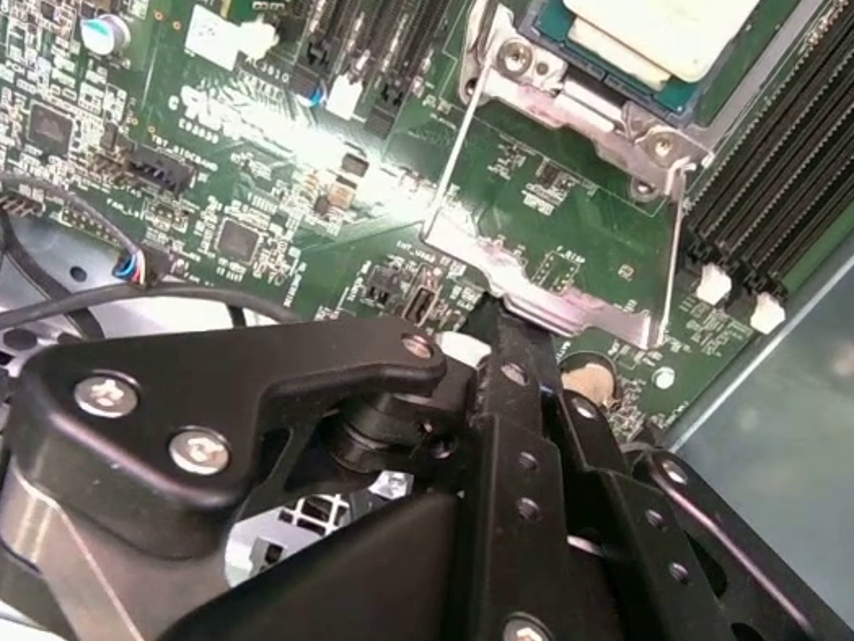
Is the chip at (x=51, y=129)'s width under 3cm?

Yes

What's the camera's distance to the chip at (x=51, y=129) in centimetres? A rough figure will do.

18

